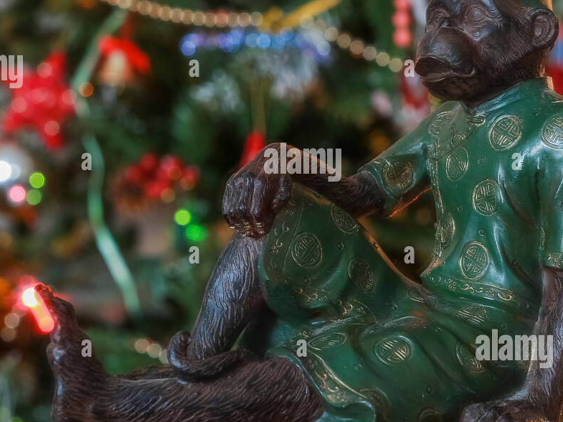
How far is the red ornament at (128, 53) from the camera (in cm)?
226.8
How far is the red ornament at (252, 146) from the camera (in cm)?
216.2
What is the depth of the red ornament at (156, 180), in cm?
223.4
